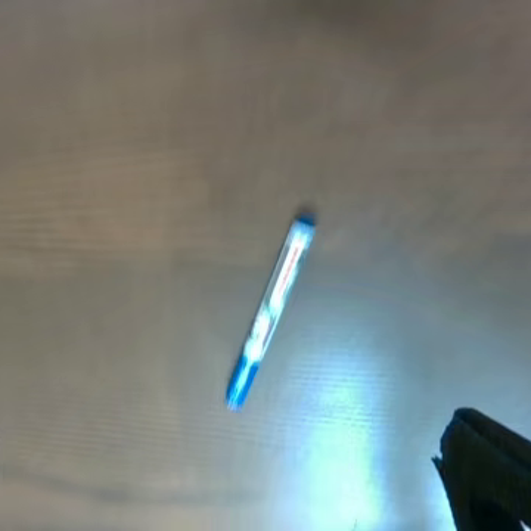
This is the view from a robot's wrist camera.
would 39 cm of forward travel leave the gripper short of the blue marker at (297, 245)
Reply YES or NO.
NO
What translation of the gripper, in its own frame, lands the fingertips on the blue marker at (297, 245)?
right by 5.7 cm, down by 5.6 cm, forward by 22.2 cm
